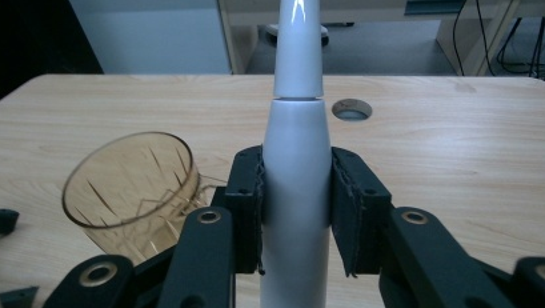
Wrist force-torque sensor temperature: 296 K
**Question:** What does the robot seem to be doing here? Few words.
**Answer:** Gripping a white tapered object upright

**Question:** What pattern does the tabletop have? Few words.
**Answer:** Light wood grain

**Question:** what depth is the mug at (131, 186) at
**Answer:** 21.4 cm

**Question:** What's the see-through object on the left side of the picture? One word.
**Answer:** Cup

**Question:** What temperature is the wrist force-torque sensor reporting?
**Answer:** The wrist force-torque sensor is reporting 296 K.

